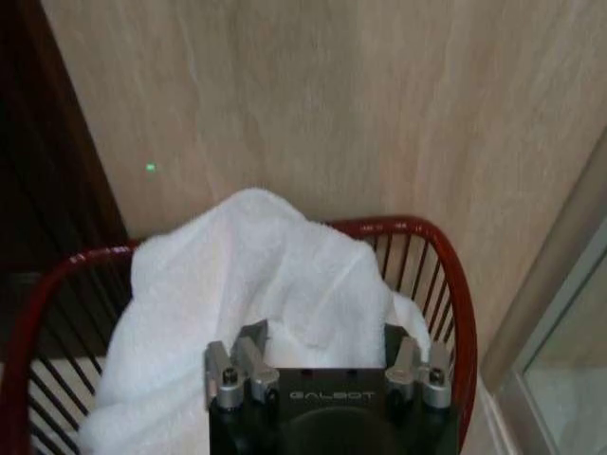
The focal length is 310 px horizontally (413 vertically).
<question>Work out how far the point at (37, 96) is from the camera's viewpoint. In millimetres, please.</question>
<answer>It's 228 mm away.</answer>
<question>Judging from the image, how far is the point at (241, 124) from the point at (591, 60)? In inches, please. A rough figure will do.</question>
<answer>They're about 11 in apart.</answer>
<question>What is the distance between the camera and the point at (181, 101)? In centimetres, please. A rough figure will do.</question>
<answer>Roughly 25 cm from the viewpoint.</answer>
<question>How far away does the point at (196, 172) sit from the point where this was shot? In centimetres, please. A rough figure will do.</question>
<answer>28 cm, roughly.</answer>
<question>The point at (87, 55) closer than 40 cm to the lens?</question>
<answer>Yep.</answer>
